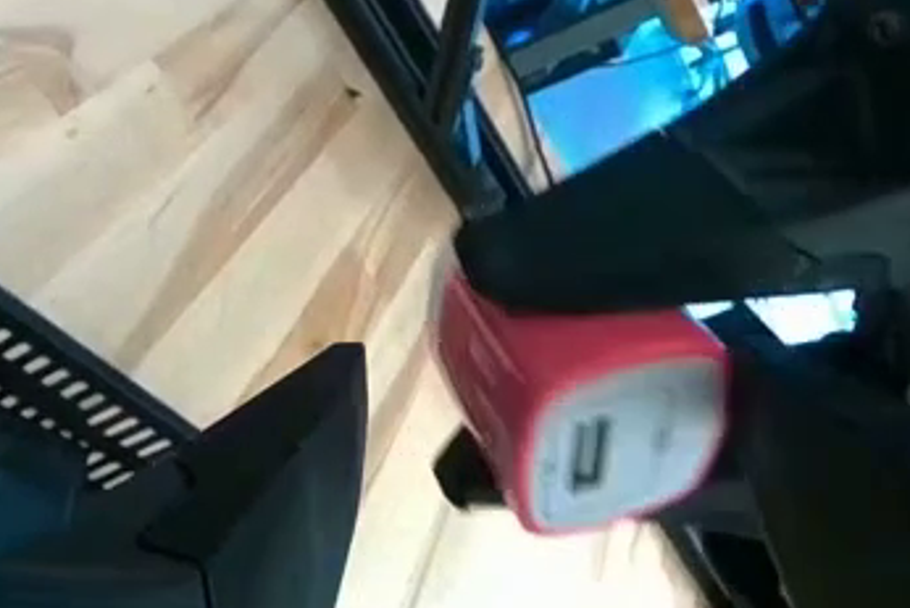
> Estimate the pink charger at (587, 390)'s real width, not how big it looks in the image.
3.5cm
